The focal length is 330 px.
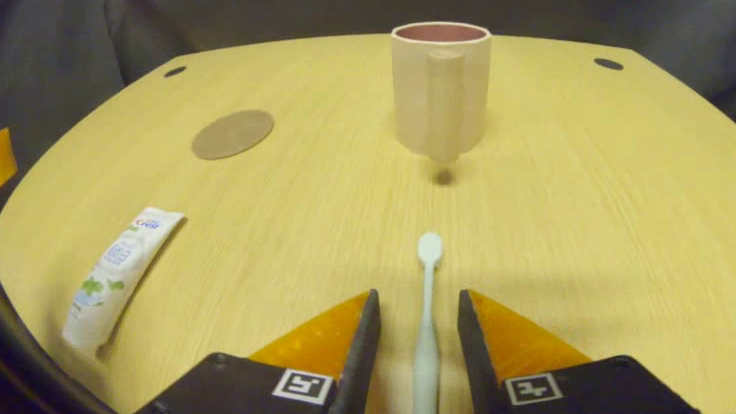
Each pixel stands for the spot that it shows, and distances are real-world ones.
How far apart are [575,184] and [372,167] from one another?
160 millimetres

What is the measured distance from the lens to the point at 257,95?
0.386 m

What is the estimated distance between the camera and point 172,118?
379 mm

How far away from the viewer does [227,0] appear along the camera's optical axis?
517mm

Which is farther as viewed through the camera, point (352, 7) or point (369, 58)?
point (352, 7)

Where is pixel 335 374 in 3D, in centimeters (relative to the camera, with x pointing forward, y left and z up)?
(9.0, 1.3, -6.2)

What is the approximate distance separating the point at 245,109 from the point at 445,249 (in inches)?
12.16

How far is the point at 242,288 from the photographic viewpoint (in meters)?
0.184

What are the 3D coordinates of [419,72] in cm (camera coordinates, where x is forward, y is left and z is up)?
(19.8, -3.3, 10.3)

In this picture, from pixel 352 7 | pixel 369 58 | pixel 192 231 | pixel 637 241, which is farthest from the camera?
pixel 352 7

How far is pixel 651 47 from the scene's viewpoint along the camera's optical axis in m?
0.381

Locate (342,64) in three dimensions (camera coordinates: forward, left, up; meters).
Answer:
(0.433, 0.046, 0.237)

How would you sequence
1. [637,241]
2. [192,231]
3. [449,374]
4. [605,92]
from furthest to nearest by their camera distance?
1. [605,92]
2. [192,231]
3. [637,241]
4. [449,374]

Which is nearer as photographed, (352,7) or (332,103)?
(332,103)

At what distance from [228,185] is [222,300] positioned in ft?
0.392

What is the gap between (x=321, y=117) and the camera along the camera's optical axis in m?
0.319

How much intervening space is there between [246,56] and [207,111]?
261 mm

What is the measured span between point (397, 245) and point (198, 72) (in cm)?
58.2

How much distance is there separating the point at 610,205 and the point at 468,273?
12.4cm

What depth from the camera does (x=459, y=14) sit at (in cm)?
47.6

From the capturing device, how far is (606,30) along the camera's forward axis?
402 millimetres

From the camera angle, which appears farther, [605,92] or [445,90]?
[605,92]

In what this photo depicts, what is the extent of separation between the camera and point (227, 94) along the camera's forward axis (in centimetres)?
40.7
